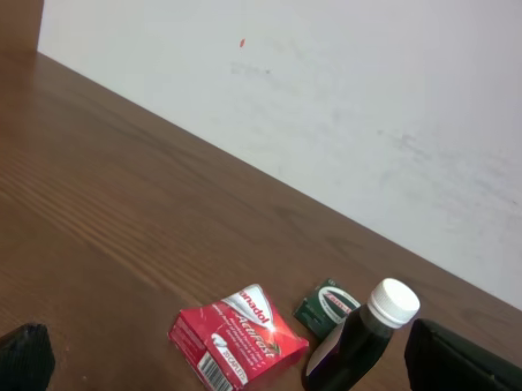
Query: How far would the fingers have to move in a straight line to touch the white cap in millimetres?
Result: 204 mm
Query: in gripper-cam coordinates, is the bottle an up move or a down move?
Result: Down
Query: Left/right offset of the bottle with respect to the end effector in millimetres?
Result: 95 mm right
Query: What distance lies between the green packet and the tips of the gripper in millimetres?
Result: 294 mm
Query: Ignoring left-right and up-down, how far ahead of the fingers along the gripper's pointing direction is the red Panadol box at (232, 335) in millimetres?
Result: 134 mm
Query: Would the bottle remain out ahead of the end effector after it moves 310 mm forward? True or false?
Result: False
Query: The gripper needs to line up with the red Panadol box; what side-to-side move does that take in millimetres?
Result: 9 mm right
